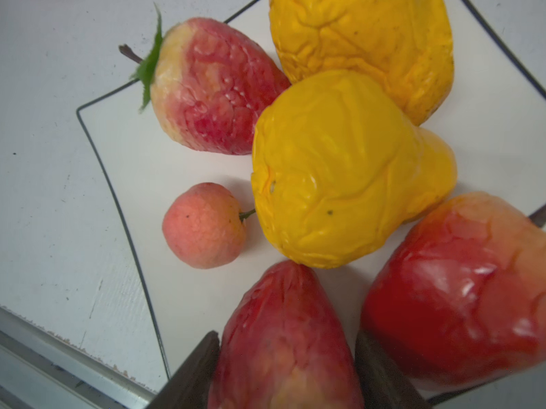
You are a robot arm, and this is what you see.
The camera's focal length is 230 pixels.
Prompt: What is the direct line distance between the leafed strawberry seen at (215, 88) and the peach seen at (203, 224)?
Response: 53 mm.

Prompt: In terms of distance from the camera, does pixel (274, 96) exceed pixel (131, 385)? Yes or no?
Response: No.

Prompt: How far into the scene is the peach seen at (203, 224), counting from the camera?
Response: 100 mm.

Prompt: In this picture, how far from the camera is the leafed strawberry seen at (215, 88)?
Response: 93 mm.

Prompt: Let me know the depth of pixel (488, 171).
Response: 106 mm.

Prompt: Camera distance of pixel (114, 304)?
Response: 152 mm.

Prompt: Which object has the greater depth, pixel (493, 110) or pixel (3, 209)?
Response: Pixel (3, 209).

